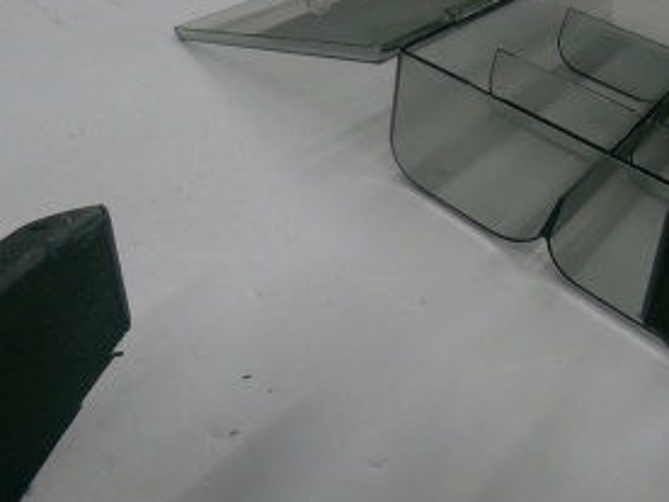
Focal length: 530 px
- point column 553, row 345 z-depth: 14.2 centimetres
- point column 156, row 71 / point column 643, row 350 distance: 20.5 centimetres
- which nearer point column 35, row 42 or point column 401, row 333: Point column 401, row 333
